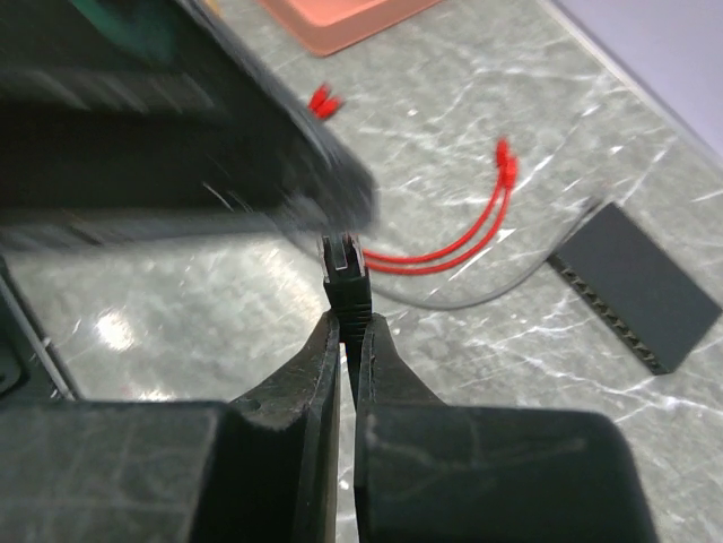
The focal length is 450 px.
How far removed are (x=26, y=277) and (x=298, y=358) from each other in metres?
0.42

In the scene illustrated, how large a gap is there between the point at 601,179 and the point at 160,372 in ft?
1.69

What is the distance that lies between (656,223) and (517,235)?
175mm

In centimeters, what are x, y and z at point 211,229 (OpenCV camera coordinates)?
(-3.0, -0.8, 8.5)

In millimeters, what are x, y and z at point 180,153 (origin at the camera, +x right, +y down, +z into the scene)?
(-34, -21, 80)

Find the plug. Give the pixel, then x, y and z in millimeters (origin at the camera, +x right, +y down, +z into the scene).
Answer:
(345, 272), at (-7, 1, 127)

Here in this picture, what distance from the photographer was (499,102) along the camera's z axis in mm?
538

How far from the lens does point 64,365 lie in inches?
15.09

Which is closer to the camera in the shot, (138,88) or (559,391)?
(138,88)

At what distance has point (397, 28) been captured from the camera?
557 mm

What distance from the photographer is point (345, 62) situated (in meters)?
0.53

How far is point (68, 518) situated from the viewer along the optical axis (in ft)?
0.10

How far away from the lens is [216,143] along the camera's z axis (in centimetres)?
8.2

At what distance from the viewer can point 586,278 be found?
1.461 ft

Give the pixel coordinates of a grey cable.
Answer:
[505,291]

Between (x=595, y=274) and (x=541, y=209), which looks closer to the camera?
(x=595, y=274)

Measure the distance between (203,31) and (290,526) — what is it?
82 mm

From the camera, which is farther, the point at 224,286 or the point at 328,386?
the point at 224,286

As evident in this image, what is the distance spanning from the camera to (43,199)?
0.07m
